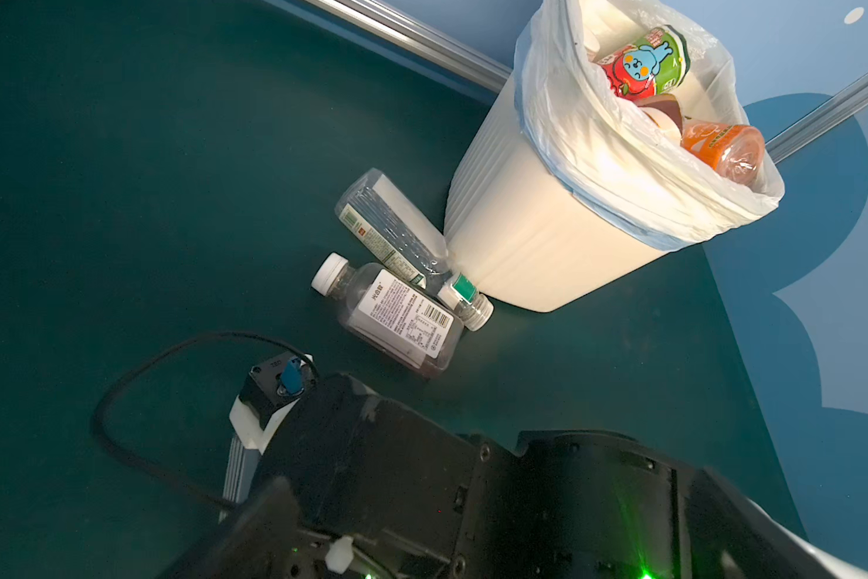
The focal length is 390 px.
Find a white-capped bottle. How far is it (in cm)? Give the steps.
Pixel: (386, 311)
Opposite edges: (320, 268), (452, 355)
Size in the image = sqrt((452 - 320)**2 + (355 - 268)**2) = 158 px
Real size ~ 15.5 cm
Distance = focal length * real size / size in the image = 390 * 15.5 / 158 = 38.3 cm
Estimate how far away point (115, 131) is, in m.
0.372
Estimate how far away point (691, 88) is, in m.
0.448
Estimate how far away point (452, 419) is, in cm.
42.4
